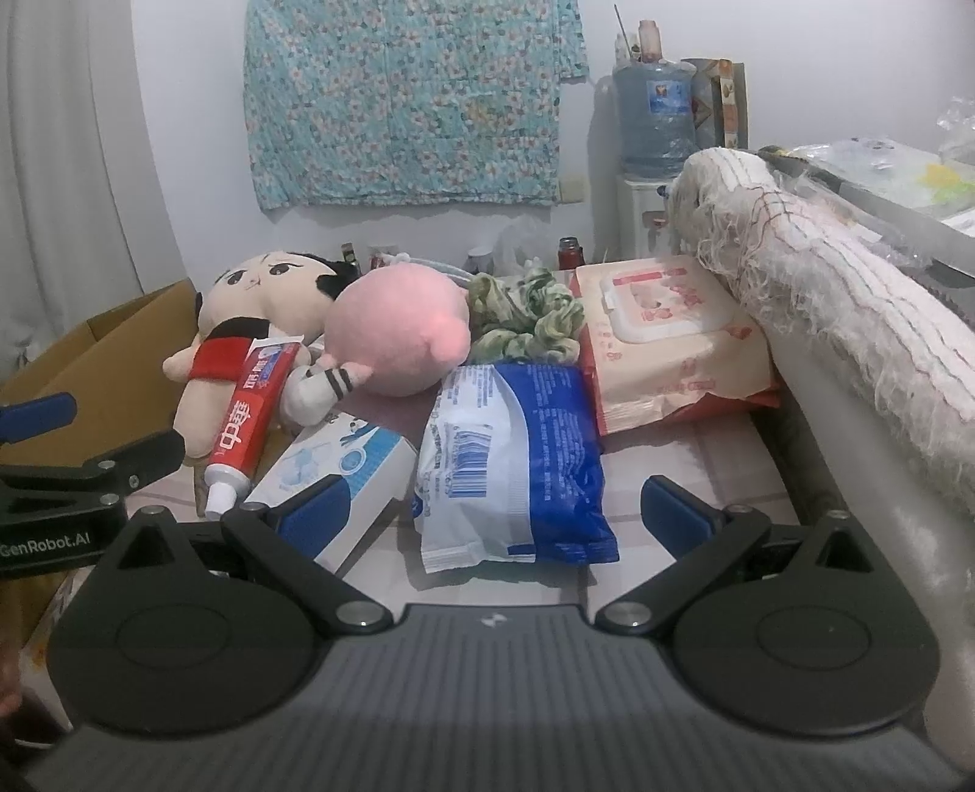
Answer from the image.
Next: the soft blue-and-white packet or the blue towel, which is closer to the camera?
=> The soft blue-and-white packet.
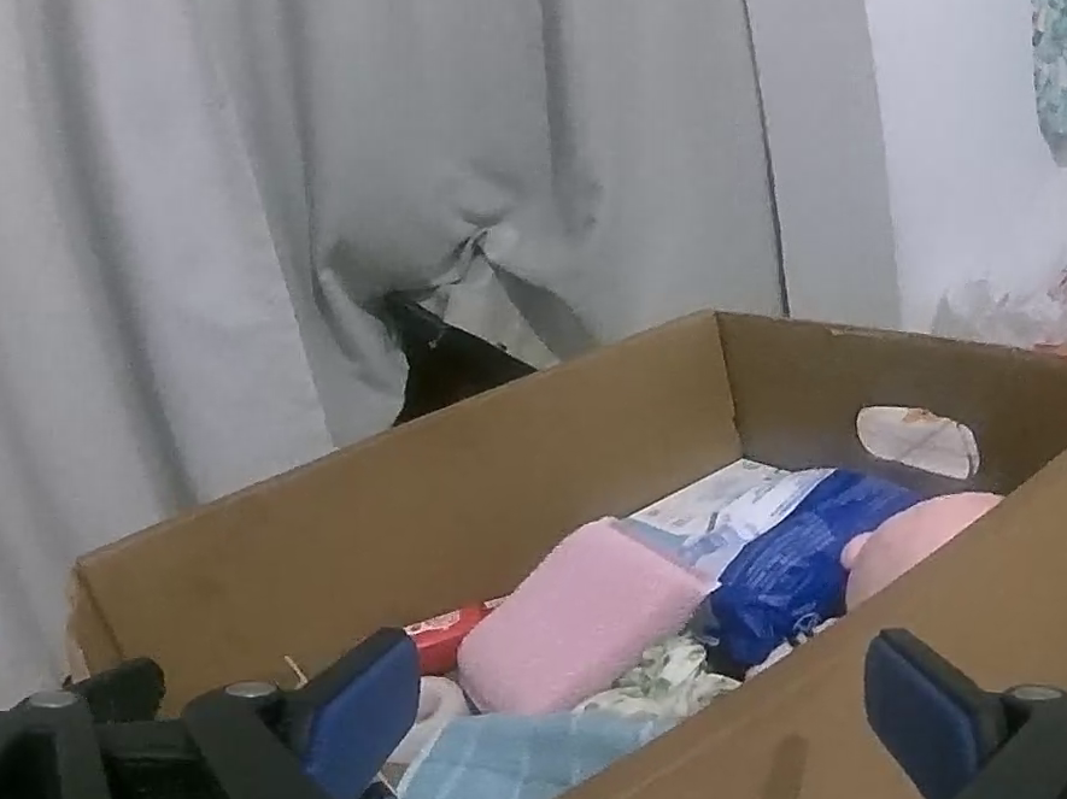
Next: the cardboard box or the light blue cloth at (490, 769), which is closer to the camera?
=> The light blue cloth.
